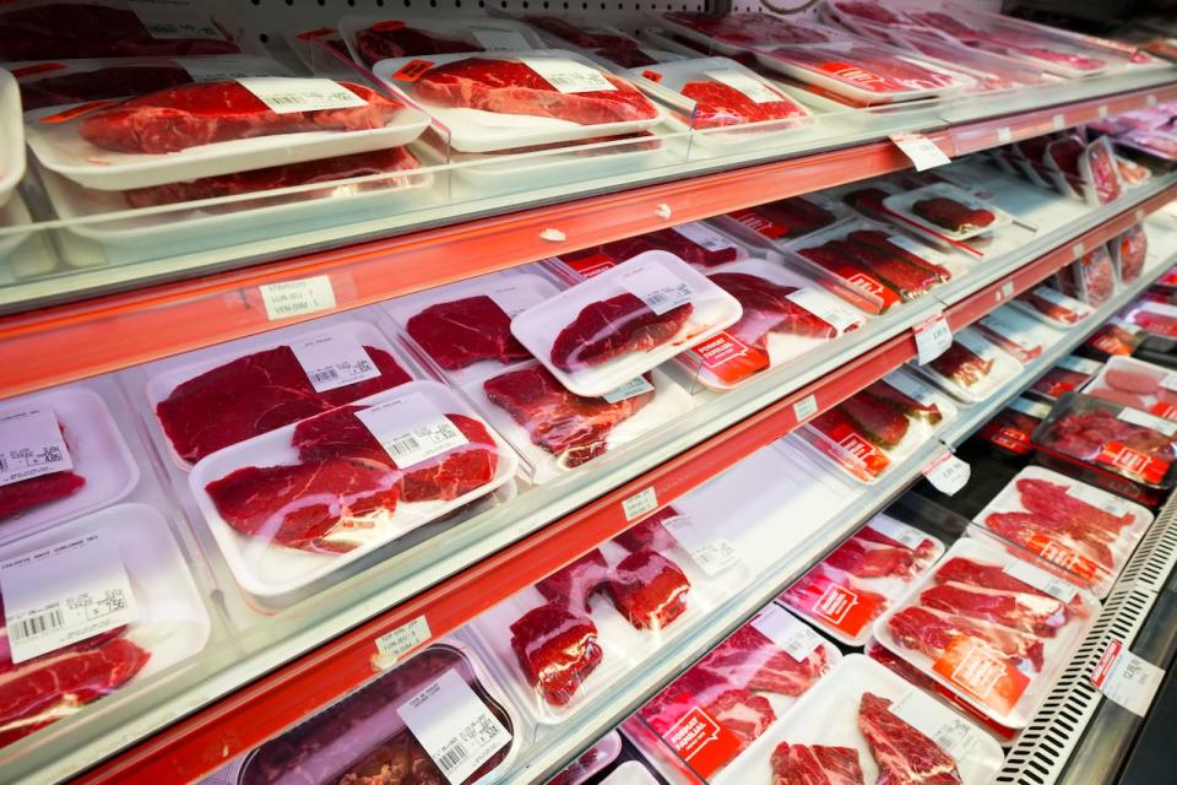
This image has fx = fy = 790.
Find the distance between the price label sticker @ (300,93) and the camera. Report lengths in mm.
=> 437
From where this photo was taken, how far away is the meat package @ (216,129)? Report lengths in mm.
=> 408
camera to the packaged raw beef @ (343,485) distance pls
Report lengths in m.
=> 0.526
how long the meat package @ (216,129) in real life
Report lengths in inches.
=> 8.0
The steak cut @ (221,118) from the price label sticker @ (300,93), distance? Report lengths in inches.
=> 1.9
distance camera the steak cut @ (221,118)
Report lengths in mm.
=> 408
